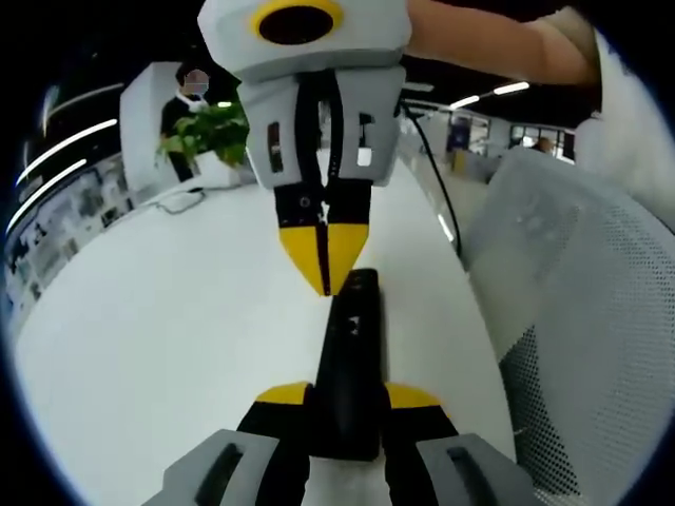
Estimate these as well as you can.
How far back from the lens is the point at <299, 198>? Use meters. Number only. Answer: 0.11
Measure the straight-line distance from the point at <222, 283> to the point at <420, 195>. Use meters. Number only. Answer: 0.41
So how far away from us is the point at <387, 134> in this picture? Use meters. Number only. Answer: 0.09
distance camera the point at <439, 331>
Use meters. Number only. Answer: 0.16
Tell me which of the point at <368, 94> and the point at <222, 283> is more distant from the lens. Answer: point at <222, 283>
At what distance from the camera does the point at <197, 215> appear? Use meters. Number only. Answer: 0.40
